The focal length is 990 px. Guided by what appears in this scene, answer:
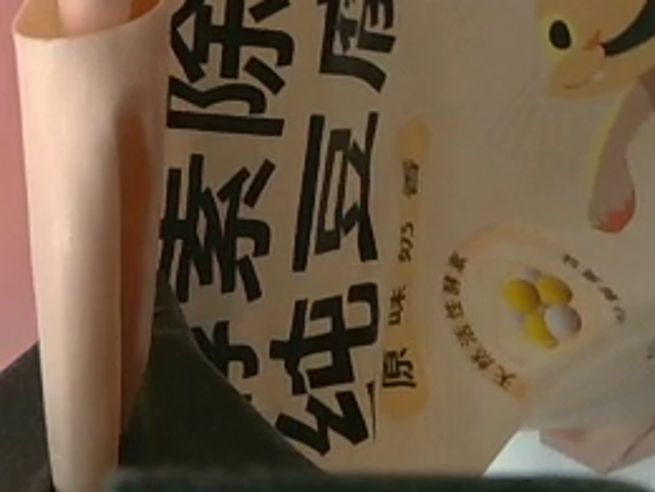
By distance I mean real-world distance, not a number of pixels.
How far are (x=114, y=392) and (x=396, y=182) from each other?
9.8 cm

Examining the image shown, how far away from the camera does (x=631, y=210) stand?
24.1cm

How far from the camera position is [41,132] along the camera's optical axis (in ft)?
0.240

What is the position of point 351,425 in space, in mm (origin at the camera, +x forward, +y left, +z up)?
(174, -3, -30)

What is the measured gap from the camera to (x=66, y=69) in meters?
0.070

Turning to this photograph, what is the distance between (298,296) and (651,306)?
0.125 meters

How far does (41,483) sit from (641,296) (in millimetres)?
200

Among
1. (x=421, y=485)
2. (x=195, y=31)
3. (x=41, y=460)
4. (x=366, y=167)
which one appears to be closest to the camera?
(x=421, y=485)

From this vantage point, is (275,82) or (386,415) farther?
(386,415)

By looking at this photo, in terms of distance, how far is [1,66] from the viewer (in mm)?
280

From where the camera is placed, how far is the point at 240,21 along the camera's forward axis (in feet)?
0.446

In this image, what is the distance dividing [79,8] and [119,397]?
0.113 ft

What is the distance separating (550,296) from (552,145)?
0.107 feet

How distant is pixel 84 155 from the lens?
0.072 meters

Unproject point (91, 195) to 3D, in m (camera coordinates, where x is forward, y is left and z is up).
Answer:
(0.073, 0.018, 0.004)

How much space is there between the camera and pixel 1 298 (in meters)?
0.296

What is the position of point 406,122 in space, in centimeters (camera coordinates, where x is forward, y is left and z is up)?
(17.3, -1.3, 2.1)

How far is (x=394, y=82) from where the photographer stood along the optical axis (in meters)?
0.167

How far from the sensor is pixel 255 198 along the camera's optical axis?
0.145 meters

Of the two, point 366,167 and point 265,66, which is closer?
point 265,66

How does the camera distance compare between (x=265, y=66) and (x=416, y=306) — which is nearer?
(x=265, y=66)

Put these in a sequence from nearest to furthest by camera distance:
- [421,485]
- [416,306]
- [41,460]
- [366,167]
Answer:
[421,485] < [41,460] < [366,167] < [416,306]

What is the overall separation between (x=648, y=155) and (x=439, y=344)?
0.082 metres
